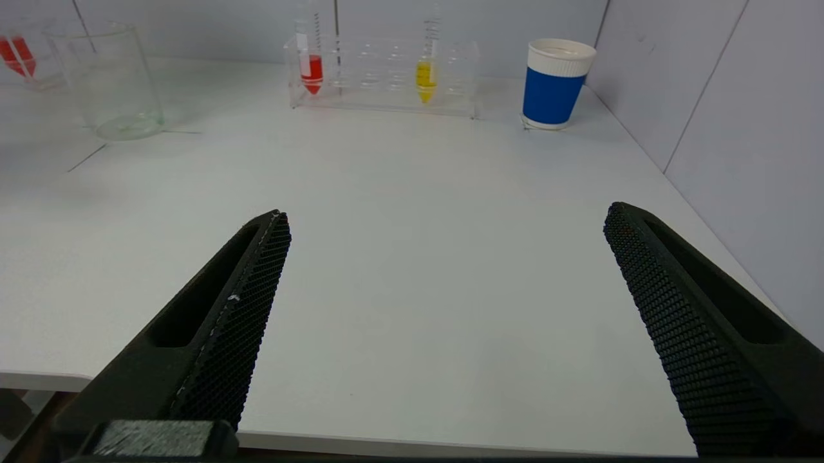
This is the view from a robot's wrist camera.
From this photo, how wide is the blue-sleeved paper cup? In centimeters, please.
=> approx. 6.2 centimetres
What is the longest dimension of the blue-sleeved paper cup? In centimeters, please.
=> approx. 11.0 centimetres
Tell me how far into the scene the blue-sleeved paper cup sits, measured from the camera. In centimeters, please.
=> approx. 45.7 centimetres
